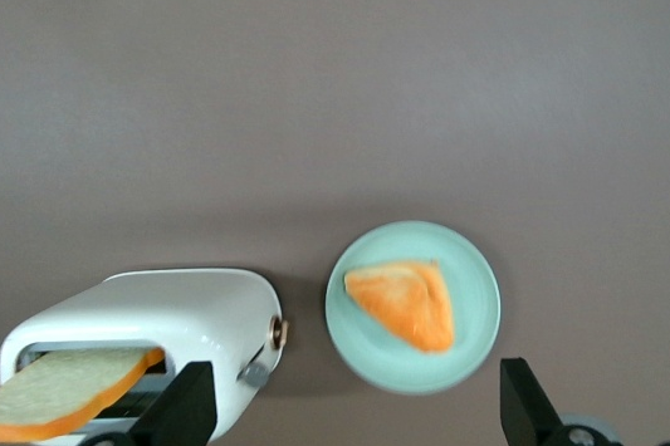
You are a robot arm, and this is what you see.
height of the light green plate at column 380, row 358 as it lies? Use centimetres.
2.1cm
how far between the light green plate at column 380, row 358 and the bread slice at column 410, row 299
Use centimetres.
9.9cm
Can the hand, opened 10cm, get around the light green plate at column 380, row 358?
no
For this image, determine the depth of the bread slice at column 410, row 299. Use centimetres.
52.8cm
